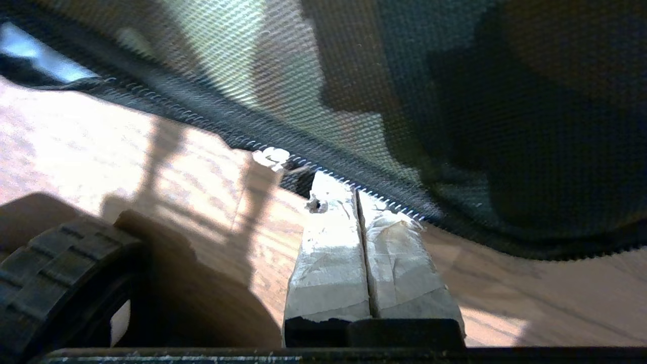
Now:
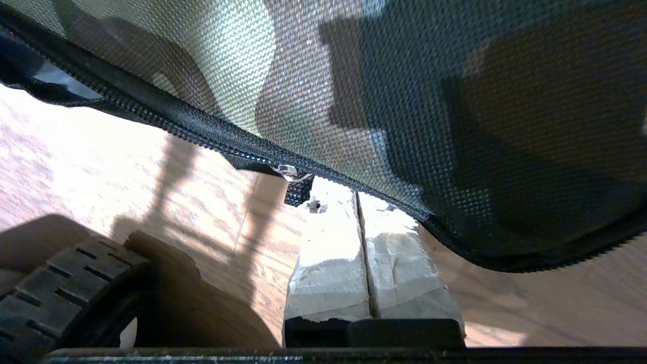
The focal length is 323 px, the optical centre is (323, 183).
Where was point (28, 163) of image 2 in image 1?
[9, 138]
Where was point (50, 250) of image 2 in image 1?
[34, 230]
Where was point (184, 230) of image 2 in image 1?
[177, 208]
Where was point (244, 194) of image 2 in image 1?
[240, 169]
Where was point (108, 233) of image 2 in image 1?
[97, 212]
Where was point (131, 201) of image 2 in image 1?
[120, 178]
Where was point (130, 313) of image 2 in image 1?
[122, 295]
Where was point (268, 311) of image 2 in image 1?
[267, 293]
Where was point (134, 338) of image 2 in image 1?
[127, 322]
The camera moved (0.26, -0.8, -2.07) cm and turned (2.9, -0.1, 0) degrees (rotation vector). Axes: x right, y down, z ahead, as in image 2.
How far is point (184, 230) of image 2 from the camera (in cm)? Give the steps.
Same point in image 1: (177, 208)
Lens distortion: small
With the camera's turn undone = (177, 208) rotated by (-2.9, 0.1, 0) degrees = (177, 224)
Parallax in x = 177 - 184 = -7 px, too small to triangulate
Estimated depth ~ 32.4 cm
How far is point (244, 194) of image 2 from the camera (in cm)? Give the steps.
Same point in image 1: (240, 169)
Lens distortion: small
With the camera's turn undone = (240, 169) rotated by (-2.9, 0.1, 0) degrees = (241, 185)
Parallax in y = 185 - 194 = -9 px, too small to triangulate
Estimated depth ~ 29.1 cm
